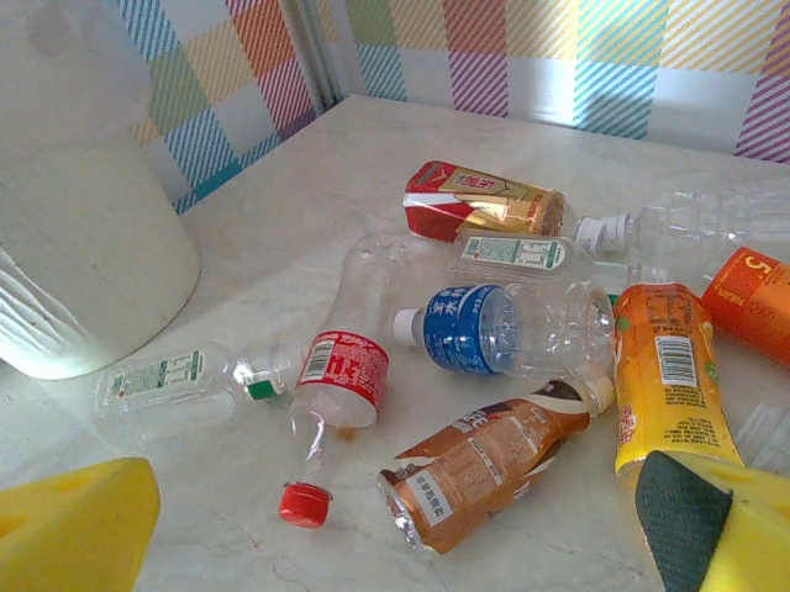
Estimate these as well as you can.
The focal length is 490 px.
Always grabbing the leftmost remaining item in view, which of the brown-label bottle seen at (464, 474) or the red cap seen at (305, 502) gets picked second? The brown-label bottle
Filling the blank in 'the brown-label bottle seen at (464, 474) is to the ___ of the red cap seen at (305, 502)', which word makes it true, right or left? Right
